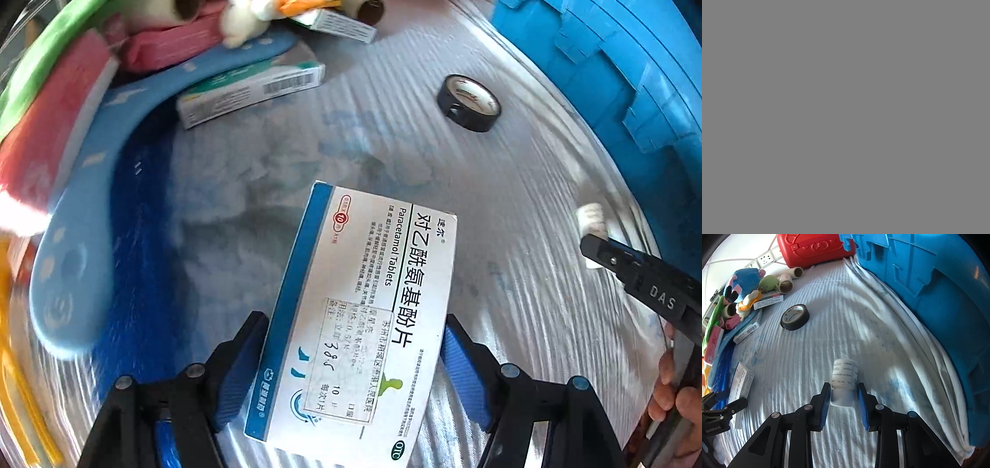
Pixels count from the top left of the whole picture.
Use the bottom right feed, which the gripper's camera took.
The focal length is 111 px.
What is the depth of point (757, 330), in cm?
20.2
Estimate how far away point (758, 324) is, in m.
0.200
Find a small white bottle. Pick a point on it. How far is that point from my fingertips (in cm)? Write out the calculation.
Where the fingertips would meet: at (845, 386), depth ≈ 12.9 cm
Small white bottle: at (845, 376), depth ≈ 11.8 cm
Ahead = object depth - fingertip depth = 11.8 - 12.9 = -1.1 cm
Right of the fingertips ≈ 0.0 cm
Down from the fingertips ≈ -1.5 cm
Straight-line distance = sqrt(ahead^2 + right^2 + down^2) = sqrt((-1.1)^2 + 0.0^2 + (-1.5)^2) = 1.9 cm
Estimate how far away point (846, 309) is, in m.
0.186
